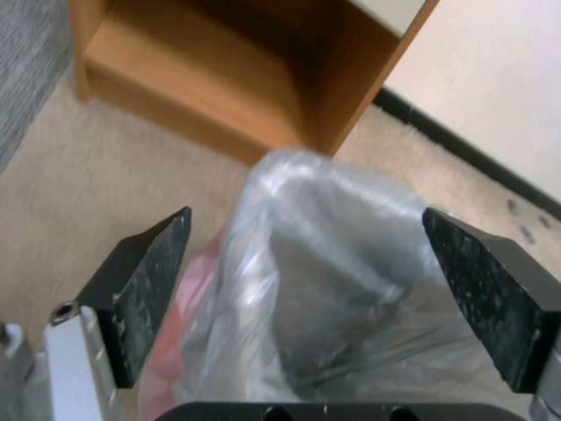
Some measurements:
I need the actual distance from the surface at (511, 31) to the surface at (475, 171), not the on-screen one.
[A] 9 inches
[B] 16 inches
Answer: B
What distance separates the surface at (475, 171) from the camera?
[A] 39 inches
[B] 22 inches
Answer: A
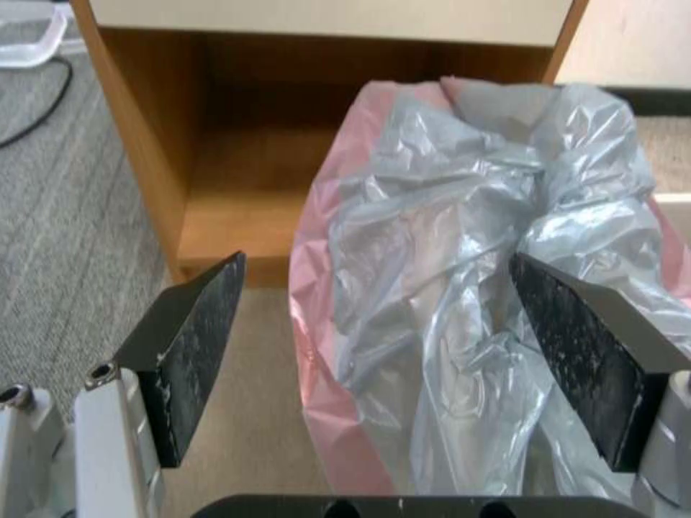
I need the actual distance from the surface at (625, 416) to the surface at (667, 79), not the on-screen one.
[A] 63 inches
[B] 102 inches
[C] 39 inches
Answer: C
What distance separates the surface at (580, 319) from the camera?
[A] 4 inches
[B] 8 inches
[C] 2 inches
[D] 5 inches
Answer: A
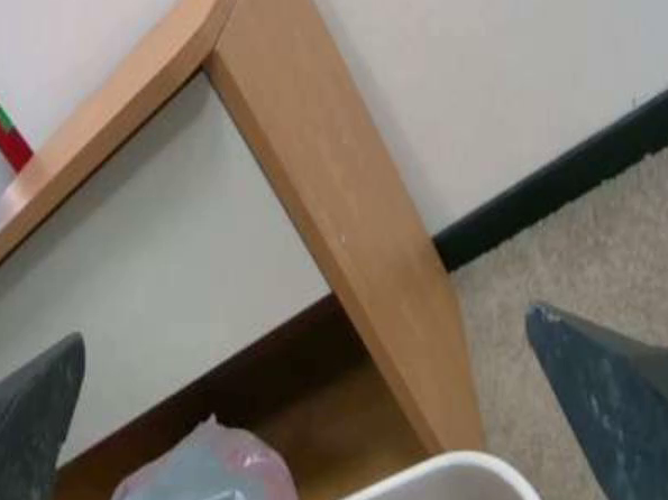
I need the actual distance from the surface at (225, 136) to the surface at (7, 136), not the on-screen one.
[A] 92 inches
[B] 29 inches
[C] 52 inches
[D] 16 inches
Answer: B
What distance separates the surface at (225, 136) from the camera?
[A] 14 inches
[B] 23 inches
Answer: A
